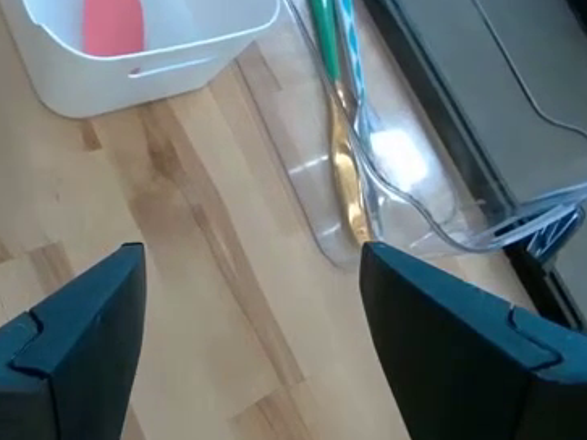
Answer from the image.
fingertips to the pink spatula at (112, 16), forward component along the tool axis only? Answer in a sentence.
In the gripper's forward direction, the gap from the tips to the pink spatula at (112, 16) measures 24.7 centimeters.
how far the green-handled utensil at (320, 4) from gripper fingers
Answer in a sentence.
From the end effector fingertips to the green-handled utensil at (320, 4) it is 36.3 centimeters.
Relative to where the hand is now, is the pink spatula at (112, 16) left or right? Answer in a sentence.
In this image, the pink spatula at (112, 16) sits on the gripper's left.
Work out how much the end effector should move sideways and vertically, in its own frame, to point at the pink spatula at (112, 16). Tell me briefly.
Move 7.6 centimeters left and 3.6 centimeters up.
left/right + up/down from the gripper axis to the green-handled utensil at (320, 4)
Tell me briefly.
You'd move 7.3 centimeters right and 3.9 centimeters up.
